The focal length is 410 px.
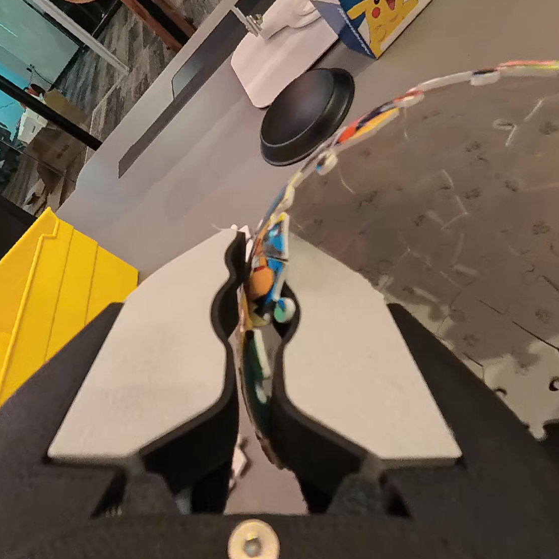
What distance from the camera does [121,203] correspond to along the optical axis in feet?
1.712

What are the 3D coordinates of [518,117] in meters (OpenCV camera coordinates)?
(0.059, -0.040, 0.103)

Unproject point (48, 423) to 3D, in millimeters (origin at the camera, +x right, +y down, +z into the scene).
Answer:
(-39, 24, 66)

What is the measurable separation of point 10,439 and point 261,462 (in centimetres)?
17.7

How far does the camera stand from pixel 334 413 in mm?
71

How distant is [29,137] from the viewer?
11.579ft

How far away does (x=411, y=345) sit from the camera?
0.085 m

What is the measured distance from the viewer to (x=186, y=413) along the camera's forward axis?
69 millimetres

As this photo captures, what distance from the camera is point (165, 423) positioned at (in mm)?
67

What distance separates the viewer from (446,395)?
0.246ft

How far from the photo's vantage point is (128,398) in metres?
0.071

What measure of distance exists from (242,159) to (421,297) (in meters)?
0.260

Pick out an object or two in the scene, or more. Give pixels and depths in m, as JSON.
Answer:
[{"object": "black round stand", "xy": [307, 123], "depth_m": 0.298}, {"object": "half-built puzzle ball", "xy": [533, 243], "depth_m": 0.129}]
